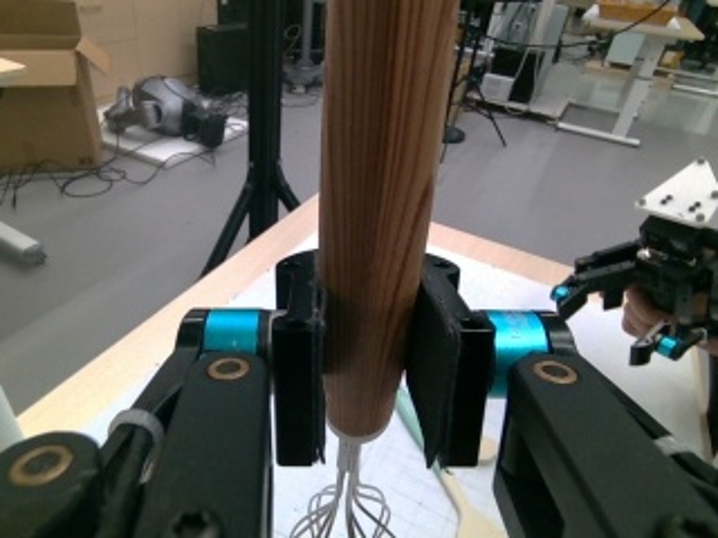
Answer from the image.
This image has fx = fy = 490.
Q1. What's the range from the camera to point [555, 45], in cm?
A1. ~348.3 cm.

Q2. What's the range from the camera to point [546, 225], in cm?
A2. ~224.6 cm.

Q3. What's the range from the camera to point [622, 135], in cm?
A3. ~335.3 cm.

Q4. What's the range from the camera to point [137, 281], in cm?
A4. ~156.9 cm.

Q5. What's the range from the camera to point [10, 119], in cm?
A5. ~191.3 cm.

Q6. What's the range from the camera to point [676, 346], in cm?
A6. ~38.9 cm.

